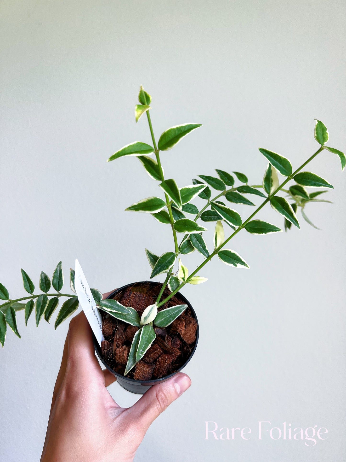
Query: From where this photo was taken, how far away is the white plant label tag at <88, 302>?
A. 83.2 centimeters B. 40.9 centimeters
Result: B
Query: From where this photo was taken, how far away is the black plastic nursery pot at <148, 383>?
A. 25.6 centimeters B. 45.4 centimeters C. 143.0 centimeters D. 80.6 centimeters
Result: B
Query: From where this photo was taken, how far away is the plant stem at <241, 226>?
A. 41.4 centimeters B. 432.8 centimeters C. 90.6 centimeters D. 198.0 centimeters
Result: A
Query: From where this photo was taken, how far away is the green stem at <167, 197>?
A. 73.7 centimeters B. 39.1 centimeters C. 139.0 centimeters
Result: B
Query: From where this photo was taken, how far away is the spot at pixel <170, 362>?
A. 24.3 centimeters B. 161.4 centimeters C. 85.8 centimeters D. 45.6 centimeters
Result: D
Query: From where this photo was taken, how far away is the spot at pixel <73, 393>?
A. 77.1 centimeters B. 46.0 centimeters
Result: B
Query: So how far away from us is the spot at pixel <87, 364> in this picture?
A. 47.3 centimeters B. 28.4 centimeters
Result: A
